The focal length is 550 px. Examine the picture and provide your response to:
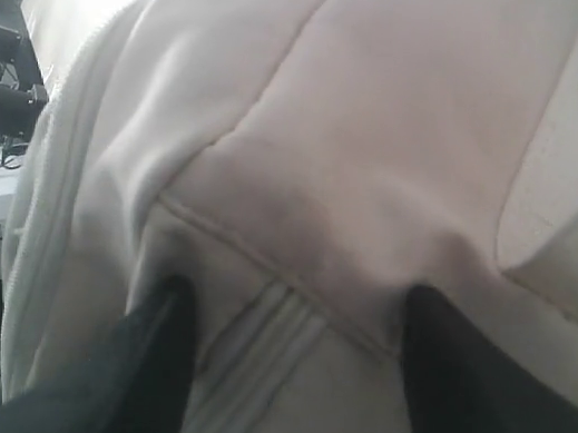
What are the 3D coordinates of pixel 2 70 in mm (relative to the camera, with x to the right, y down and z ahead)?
(-684, -350, 1322)

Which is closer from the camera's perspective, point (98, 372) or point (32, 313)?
point (98, 372)

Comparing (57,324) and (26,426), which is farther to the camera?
(57,324)

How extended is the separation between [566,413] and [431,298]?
0.037 m

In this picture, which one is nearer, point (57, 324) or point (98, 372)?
point (98, 372)

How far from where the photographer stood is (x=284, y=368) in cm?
11.0

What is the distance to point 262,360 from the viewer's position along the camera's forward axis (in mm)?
110

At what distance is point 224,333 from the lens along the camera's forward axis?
4.44 inches

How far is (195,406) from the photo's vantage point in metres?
0.115

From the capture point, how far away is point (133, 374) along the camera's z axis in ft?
0.267

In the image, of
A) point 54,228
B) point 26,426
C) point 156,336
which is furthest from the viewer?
point 54,228

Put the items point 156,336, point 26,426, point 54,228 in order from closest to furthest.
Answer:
1. point 26,426
2. point 156,336
3. point 54,228

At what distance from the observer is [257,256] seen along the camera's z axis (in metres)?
0.109

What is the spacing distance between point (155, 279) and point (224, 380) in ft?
0.079

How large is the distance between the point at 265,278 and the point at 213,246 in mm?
12

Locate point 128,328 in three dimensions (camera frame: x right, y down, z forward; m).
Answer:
(-0.027, 0.019, 0.094)

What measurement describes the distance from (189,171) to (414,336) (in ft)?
0.180

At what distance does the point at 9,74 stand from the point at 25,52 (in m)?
0.070

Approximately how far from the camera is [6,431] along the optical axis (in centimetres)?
6.6

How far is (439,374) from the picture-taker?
97mm

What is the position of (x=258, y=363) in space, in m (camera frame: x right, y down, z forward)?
(-0.006, 0.029, 0.110)

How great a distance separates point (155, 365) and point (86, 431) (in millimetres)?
25

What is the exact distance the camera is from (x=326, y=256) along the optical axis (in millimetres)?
111
